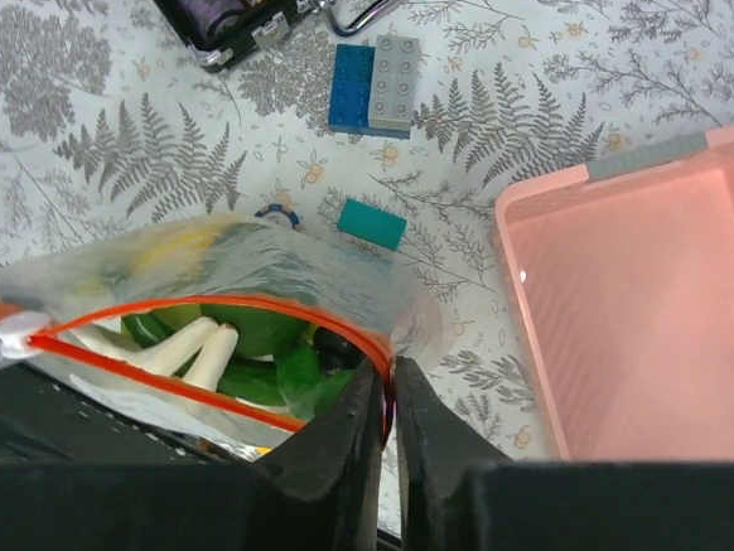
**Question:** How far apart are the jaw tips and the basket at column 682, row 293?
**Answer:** Around 14.1 inches to the basket at column 682, row 293.

